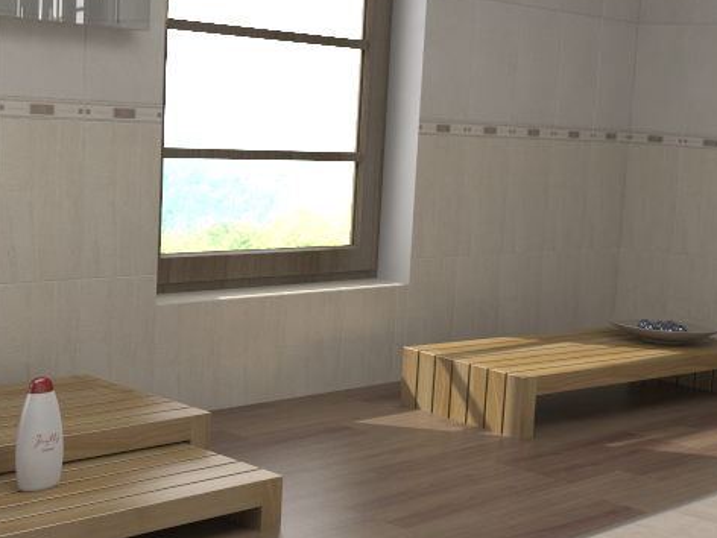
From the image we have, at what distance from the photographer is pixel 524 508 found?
12.5 ft

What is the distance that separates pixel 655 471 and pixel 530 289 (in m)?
1.89

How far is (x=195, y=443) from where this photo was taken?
12.6 ft

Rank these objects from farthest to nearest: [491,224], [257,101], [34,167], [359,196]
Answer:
[491,224], [359,196], [257,101], [34,167]

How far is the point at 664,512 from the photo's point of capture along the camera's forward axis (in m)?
3.84

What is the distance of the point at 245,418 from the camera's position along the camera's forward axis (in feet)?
15.5

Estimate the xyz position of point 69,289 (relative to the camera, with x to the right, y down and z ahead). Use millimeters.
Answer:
(-922, 67, 4348)

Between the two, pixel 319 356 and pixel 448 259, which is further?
pixel 448 259

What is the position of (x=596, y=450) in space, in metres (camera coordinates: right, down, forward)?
(0.81, 0.62, 4.53)

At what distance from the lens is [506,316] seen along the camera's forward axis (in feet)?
19.6

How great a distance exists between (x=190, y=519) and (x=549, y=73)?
3295 millimetres

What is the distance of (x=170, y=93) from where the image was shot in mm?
4772

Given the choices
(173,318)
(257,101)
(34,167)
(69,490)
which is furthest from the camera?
(257,101)

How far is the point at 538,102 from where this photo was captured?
595 cm

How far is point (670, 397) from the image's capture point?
5.49 m

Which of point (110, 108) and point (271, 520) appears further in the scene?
point (110, 108)

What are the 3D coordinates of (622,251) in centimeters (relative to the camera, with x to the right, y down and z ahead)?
(129, -9, 655)

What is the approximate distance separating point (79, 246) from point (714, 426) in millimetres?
2412

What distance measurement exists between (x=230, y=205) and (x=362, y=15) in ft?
3.22

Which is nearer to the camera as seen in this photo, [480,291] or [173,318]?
[173,318]

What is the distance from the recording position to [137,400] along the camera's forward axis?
13.0 feet

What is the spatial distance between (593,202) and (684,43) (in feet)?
2.78

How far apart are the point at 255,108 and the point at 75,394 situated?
4.93 feet
